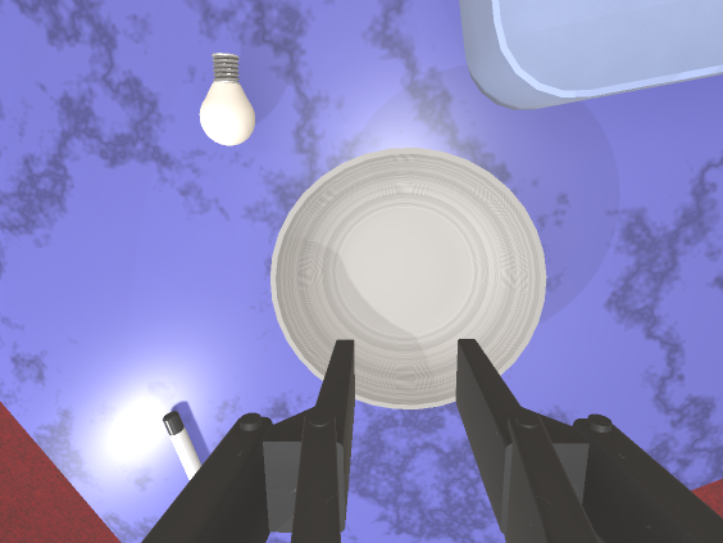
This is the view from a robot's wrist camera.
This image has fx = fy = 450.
### What's the depth to the bowl @ x=408, y=272 (centimeters)?
roughly 26.6 cm

### Along the camera's viewing axis, how much farther is the point at x=282, y=539 than the bulb @ x=227, y=104 (centimeters)?
roughly 11.0 cm

### How far does the camera sit from the pen @ x=182, y=443 (centimeters)?
roughly 30.7 cm

